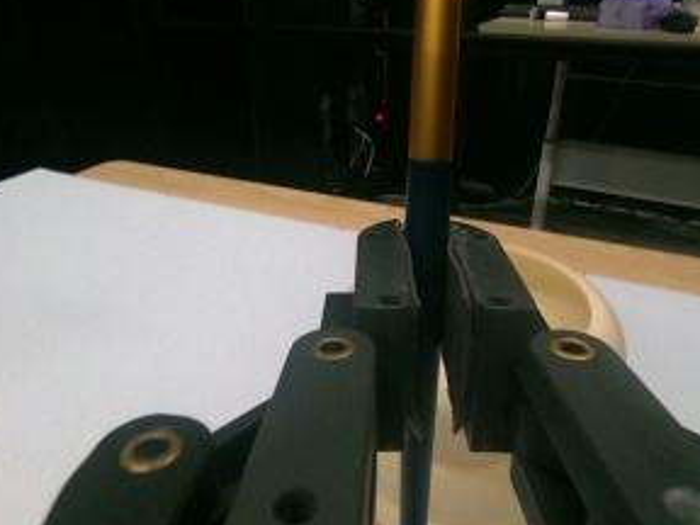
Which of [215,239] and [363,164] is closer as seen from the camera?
[215,239]

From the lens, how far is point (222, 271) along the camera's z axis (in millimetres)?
412

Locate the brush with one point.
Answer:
(431,74)

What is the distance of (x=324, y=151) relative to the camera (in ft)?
5.585

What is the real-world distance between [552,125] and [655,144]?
295 millimetres

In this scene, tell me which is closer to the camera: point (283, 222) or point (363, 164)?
point (283, 222)

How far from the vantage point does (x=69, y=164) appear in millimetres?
1421

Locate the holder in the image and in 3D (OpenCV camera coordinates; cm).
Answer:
[557,305], at (8.1, 1.7, 20.1)

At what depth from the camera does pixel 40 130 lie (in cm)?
134.4

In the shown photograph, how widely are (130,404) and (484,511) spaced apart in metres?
0.204

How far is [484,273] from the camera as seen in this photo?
8.6 centimetres

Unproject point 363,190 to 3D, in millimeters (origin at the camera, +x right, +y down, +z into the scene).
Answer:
(55, -277, 2036)

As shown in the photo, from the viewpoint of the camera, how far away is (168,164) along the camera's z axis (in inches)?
62.99

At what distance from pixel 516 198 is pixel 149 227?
1658 millimetres

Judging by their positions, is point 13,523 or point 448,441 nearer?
point 448,441

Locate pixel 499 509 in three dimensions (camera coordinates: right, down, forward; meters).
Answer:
(0.048, 0.079, 0.168)

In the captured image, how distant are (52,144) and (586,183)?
4.924 ft

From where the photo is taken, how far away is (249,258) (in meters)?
0.424

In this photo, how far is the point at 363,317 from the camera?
7.7 cm
